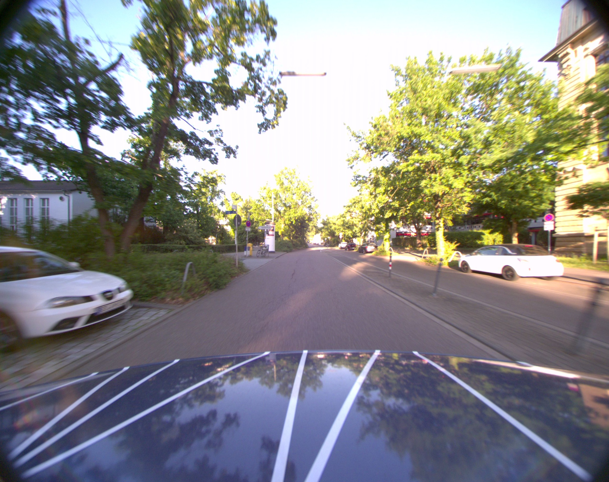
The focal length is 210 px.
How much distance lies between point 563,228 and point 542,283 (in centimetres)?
1355

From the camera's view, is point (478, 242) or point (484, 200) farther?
point (478, 242)

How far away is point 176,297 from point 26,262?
2662 mm

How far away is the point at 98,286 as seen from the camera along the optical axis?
4.08 m

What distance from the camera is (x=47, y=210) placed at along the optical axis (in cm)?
2327

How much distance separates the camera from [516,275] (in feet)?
27.3

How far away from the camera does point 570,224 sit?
16.1 metres

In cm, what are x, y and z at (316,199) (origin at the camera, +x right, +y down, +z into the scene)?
(225, -911, 4426)

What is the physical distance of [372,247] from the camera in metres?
28.3

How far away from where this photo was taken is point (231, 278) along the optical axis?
913 centimetres

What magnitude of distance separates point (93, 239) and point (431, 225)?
60623 millimetres

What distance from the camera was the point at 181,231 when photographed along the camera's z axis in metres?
26.7

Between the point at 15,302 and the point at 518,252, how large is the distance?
13577 mm

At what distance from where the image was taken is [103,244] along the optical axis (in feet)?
23.0

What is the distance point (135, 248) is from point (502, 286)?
1333cm

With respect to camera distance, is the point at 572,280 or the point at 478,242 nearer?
the point at 572,280

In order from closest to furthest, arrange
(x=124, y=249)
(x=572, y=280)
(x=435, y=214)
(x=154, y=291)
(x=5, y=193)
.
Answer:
1. (x=154, y=291)
2. (x=124, y=249)
3. (x=572, y=280)
4. (x=435, y=214)
5. (x=5, y=193)

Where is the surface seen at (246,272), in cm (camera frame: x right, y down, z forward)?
(-314, 155, 1138)

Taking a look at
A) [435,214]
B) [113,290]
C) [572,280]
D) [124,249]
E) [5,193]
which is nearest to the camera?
[113,290]

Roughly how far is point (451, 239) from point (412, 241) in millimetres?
13212

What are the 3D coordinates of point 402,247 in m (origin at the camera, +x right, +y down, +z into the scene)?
(18.28, 0.75, 40.29)

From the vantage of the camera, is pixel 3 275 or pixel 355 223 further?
pixel 355 223

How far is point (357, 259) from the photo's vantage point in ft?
62.4
